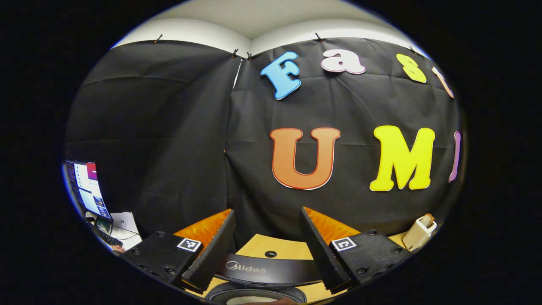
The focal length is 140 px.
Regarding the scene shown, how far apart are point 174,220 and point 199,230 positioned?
0.74 metres

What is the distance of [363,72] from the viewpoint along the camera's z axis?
0.37 metres

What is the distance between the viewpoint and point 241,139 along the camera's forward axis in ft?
2.19

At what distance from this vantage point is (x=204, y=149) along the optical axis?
2.138 feet

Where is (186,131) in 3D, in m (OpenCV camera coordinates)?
(-0.433, -0.133, 0.588)

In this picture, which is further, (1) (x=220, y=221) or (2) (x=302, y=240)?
(2) (x=302, y=240)

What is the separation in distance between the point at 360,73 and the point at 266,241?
1.01m

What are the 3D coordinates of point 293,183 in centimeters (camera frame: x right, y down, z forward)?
(9.8, 14.1, 54.0)

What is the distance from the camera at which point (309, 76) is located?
0.53 metres

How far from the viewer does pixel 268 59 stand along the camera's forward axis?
635mm

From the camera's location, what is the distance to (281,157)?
22.57 inches

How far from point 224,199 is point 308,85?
2.618 ft

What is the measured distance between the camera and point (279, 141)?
0.58 m

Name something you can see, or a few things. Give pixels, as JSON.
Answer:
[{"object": "cooker", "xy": [265, 271]}]

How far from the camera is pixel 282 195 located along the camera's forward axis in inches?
21.95

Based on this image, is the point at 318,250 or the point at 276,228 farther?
the point at 276,228

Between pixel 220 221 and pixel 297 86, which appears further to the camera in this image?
pixel 297 86

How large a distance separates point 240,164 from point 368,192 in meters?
0.60
